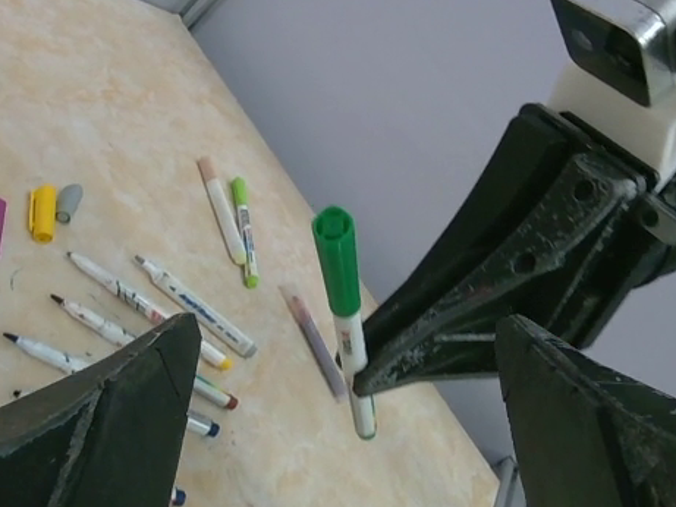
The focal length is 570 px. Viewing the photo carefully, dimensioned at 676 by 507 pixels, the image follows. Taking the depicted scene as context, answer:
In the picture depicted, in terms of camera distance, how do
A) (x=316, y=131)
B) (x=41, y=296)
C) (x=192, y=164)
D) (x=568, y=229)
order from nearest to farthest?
(x=568, y=229)
(x=41, y=296)
(x=192, y=164)
(x=316, y=131)

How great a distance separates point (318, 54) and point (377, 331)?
1.944 ft

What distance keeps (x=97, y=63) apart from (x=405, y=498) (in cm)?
47.5

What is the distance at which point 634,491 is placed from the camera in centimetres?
7.5

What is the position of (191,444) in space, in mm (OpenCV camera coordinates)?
(-88, 115, 345)

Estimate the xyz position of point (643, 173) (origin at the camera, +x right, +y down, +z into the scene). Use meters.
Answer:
(0.111, -0.029, 0.205)

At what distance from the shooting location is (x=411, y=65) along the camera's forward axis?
70.0cm

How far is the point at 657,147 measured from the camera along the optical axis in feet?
0.653

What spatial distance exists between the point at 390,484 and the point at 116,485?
42.3 centimetres

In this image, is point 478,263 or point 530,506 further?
point 478,263

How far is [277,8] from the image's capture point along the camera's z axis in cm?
75.8

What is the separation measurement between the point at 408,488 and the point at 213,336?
0.226 meters

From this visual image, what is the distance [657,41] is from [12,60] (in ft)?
1.434

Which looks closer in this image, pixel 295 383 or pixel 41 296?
pixel 41 296

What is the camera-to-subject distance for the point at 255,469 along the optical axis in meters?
0.374

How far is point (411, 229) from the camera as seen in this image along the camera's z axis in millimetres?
723

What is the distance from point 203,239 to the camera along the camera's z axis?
0.485 meters

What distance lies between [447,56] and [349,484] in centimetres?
49.5

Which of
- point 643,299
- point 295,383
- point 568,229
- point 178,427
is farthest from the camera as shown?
point 643,299

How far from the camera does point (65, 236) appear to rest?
36.7 centimetres

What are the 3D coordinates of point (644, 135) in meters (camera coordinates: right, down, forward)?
(0.109, -0.042, 0.201)

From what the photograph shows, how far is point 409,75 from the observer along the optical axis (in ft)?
2.303

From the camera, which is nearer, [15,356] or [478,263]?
[478,263]
